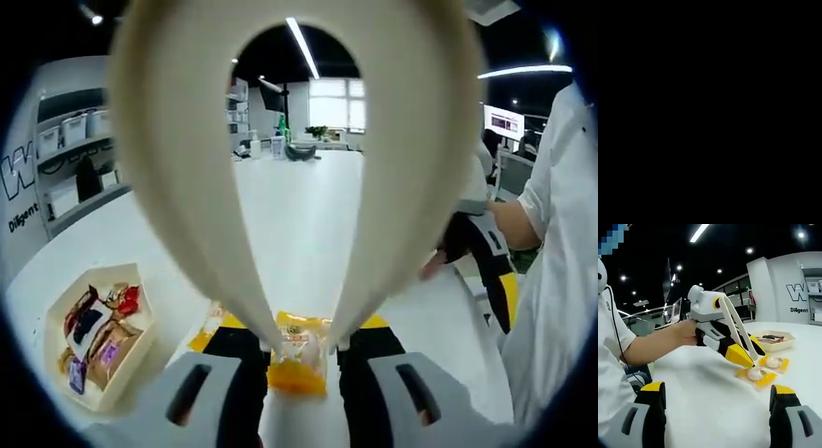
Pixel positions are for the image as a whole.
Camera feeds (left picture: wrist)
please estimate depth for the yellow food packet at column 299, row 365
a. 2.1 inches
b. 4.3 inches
b.
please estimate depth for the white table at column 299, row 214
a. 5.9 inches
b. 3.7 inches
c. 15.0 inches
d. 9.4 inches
c.
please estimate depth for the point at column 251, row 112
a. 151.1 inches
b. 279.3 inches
a.
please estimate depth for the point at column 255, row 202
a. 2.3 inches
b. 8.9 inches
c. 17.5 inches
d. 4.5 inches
c.
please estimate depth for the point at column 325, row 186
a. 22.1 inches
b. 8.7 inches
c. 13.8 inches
a.
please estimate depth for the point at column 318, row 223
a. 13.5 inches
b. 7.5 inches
a.
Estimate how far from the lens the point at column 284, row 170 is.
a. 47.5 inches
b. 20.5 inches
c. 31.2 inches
c.
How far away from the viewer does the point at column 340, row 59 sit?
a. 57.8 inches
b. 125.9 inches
b.
